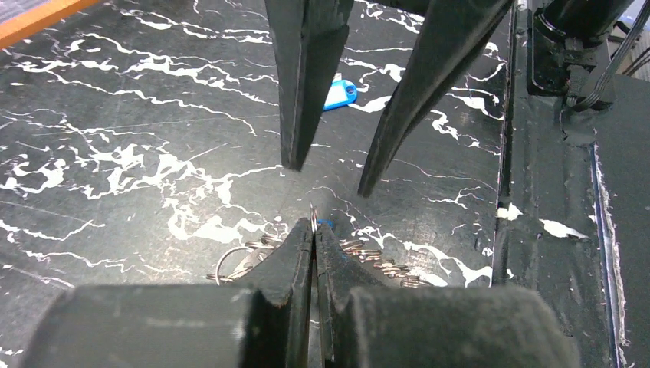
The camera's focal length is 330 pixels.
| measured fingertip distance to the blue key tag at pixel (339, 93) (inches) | 6 |
